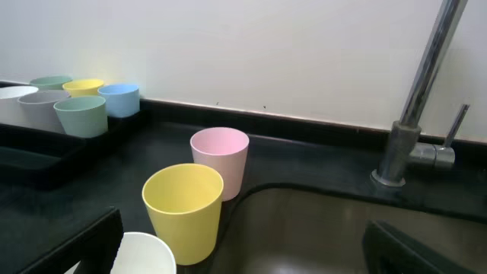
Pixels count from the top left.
Operator: Scanning the gripper right-to-left across the camera view, does it line up with the faucet at (415,114) before or after crossing where it is now?
Robot: Before.
Operator: From the camera's view, would pushing the faucet at (415,114) on its left side make it slide toward the pink cup at (219,158)?
Robot: No.
